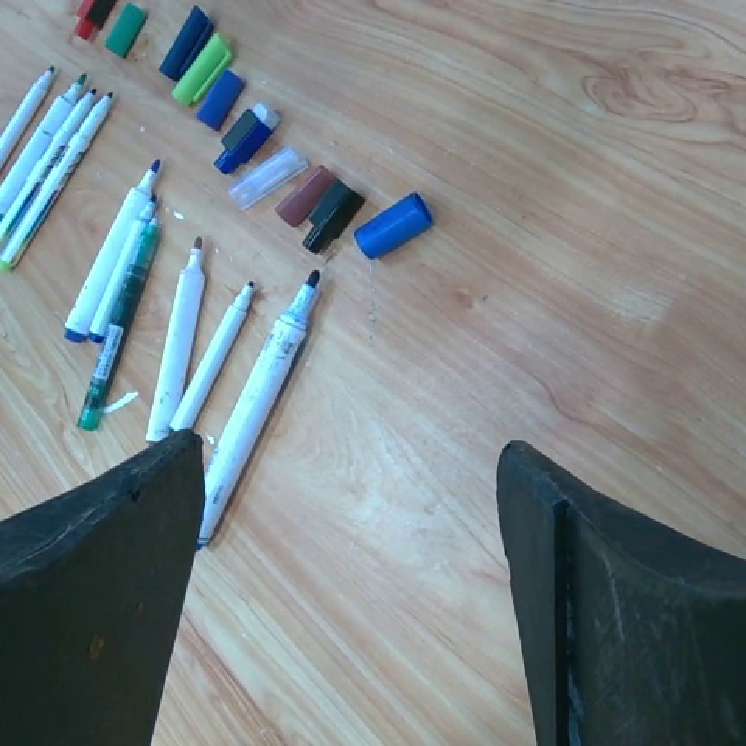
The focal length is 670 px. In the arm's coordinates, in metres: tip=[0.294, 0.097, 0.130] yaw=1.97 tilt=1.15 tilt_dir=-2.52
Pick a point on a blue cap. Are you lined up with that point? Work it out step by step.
Blue cap: pixel (403, 221)
Spot straight below the gripper: (499, 478)
Gap right in the image ≈ -0.033 m
Gap up in the image ≈ 0.105 m
Image right, in the arm's axes = (cos(yaw), sin(yaw)) = (cos(1.97), sin(1.97)) = (-0.389, 0.921)
Image up, in the arm's axes = (-sin(yaw), cos(yaw)) = (-0.921, -0.389)
Move = gap right × image right + gap up × image up = -0.033 × (-0.389, 0.921) + 0.105 × (-0.921, -0.389) = (-0.084, -0.071) m
Target = tip + move = (0.294, 0.097) + (-0.084, -0.071) = (0.210, 0.026) m
Length of the move = √((-0.084)² + (-0.071)²) = 0.110 m
Lined up (within 0.02 m)? 0.110 ≥ 0.02, so no
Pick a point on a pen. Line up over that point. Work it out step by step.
Pen: pixel (142, 257)
Spot straight below the gripper: (499, 478)
Gap right in the image ≈ -0.192 m
Gap up in the image ≈ 0.123 m
Image right, in the arm's axes = (cos(yaw), sin(yaw)) = (cos(1.97), sin(1.97)) = (-0.389, 0.921)
Image up, in the arm's axes = (-sin(yaw), cos(yaw)) = (-0.921, -0.389)
Move = gap right × image right + gap up × image up = -0.192 × (-0.389, 0.921) + 0.123 × (-0.921, -0.389) = (-0.039, -0.225) m
Target = tip + move = (0.294, 0.097) + (-0.039, -0.225) = (0.255, -0.128) m
Length of the move = √((-0.039)² + (-0.225)²) = 0.228 m
Lined up already (within 0.02 m)? 0.228 ≥ 0.02, so no
